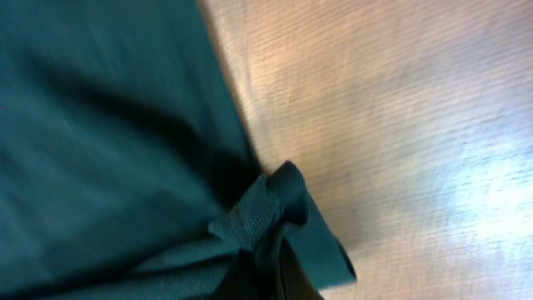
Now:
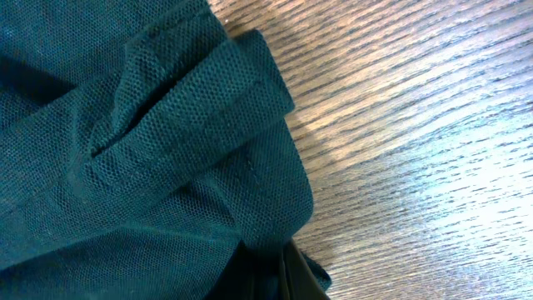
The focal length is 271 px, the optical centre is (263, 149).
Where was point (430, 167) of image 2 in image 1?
[417, 195]
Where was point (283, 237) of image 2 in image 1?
on the gripper
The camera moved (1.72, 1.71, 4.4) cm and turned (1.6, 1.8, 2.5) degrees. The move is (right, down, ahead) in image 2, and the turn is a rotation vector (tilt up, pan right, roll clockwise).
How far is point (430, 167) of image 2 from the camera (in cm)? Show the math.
Match in image 1: (417, 195)
Lens distortion: small
With the camera's turn undone = (417, 195) rotated by (-1.6, -1.8, -2.5) degrees = (409, 195)
Shift in y = 195 - 167 = 28 px
Pixels from centre = 195 - 149 = 46 px
Depth = (focal length × move down - pixels from centre × move ahead) / shift = (271 × 1.71 - 46 × 4.4) / 28 = (463.41 - 202.4) / 28 = 261.01 / 28 = 9.3 cm
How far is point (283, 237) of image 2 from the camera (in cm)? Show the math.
Match in image 1: it moves with the camera, so can't triangulate
Estimated depth ≈ 8.3 cm
